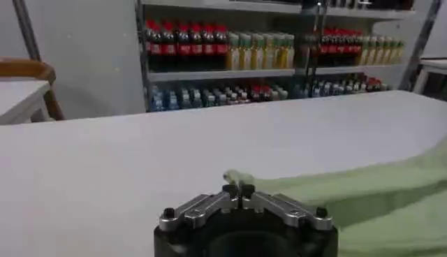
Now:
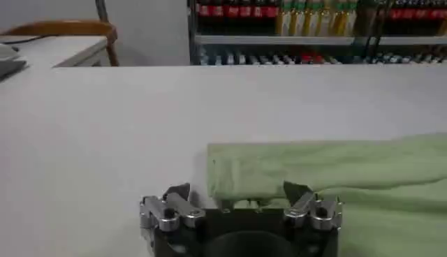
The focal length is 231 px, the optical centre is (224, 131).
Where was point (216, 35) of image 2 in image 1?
[169, 73]
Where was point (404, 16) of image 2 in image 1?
[330, 51]
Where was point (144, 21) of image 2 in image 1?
[85, 59]
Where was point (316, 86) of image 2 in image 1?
[290, 125]
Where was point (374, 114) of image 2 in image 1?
[351, 149]
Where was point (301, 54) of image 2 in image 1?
[250, 84]
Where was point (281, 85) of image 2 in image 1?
[259, 126]
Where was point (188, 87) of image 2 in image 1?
[167, 138]
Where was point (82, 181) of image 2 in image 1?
out of view
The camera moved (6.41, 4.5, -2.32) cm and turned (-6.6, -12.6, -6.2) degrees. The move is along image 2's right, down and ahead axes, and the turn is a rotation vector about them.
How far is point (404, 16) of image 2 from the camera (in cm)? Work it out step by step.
Match in image 1: (330, 51)
Lens distortion: small
Without the rotation = (330, 51) rotated by (6.6, 12.6, 6.2) degrees = (419, 23)
Disparity in x = 419 − 404 = 15 px
Pixels from centre = 419 − 224 = 195 px
Depth = (focal length × move right − pixels from centre × move ahead) ÷ disparity = (231 × 6.41 − 195 × (-2.32)) ÷ 15 = (1480.71 − (-452.4)) ÷ 15 = 1933.11 ÷ 15 = 128.9 cm
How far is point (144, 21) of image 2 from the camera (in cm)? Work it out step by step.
Match in image 1: (85, 59)
Lens distortion: small
Without the rotation = (85, 59) rotated by (6.6, 12.6, 6.2) degrees = (152, 26)
Disparity in x = 152 − 144 = 8 px, too small to triangulate
Depth ≈ 166.7 cm
